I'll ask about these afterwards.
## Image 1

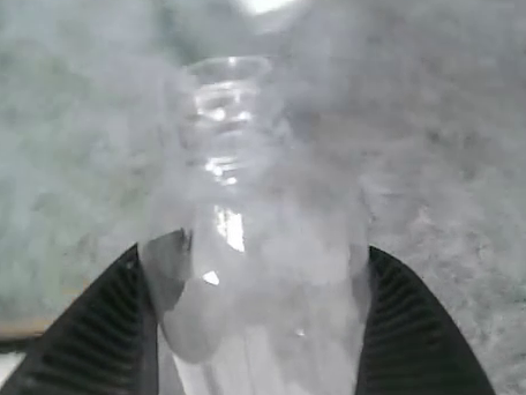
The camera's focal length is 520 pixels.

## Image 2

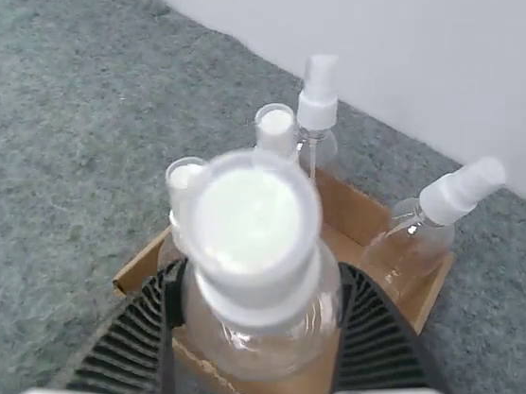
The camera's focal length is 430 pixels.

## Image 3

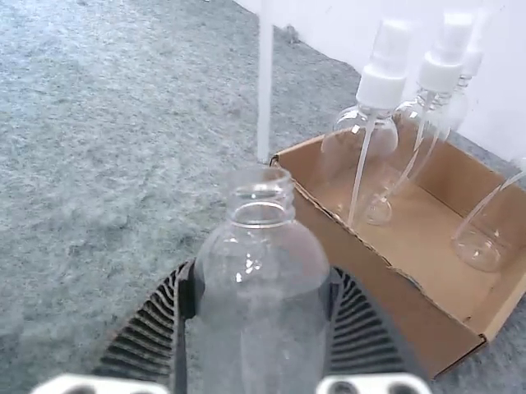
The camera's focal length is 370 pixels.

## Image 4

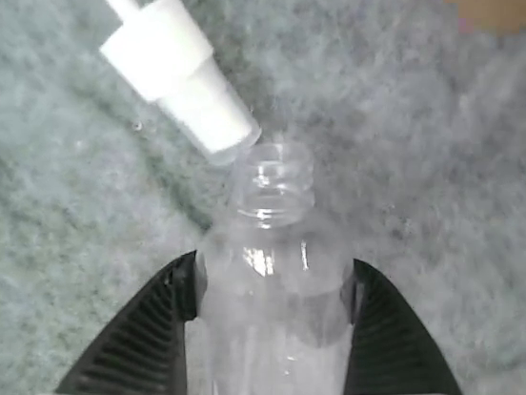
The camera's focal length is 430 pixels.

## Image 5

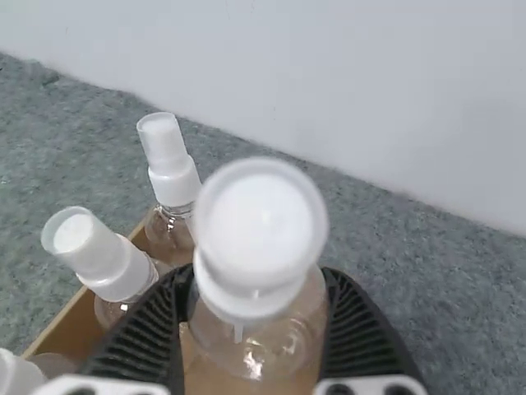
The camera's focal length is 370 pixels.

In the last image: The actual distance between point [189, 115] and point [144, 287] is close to 10.7 inches.
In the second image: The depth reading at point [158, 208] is 13.1 inches.
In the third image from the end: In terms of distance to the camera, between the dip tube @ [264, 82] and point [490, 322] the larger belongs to the dip tube @ [264, 82].
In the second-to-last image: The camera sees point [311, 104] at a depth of 5.1 inches.
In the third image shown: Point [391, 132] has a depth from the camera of 8.1 inches.
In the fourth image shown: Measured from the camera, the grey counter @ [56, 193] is 5.6 inches away.
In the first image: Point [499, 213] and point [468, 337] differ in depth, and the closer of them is point [499, 213].
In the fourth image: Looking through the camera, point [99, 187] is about 5.5 inches away.
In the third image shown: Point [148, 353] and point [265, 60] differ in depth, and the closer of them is point [148, 353].
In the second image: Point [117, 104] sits 15.4 inches from the camera.
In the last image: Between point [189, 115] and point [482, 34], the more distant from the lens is point [189, 115].
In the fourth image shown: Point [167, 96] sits 4.5 inches from the camera.
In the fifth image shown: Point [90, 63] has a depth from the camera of 15.4 inches.
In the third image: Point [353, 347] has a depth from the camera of 3.5 inches.
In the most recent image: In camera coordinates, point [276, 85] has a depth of 12.9 inches.
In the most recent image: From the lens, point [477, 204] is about 13.1 inches away.
